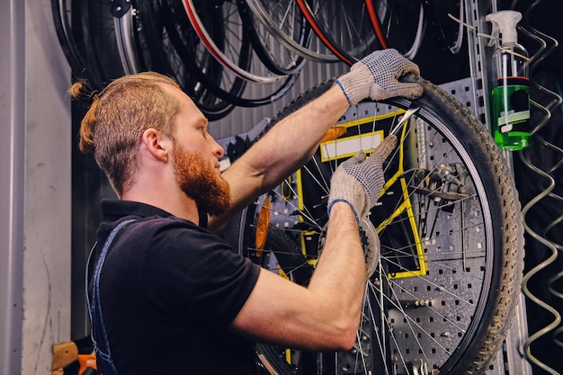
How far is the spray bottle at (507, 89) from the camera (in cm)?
164.2
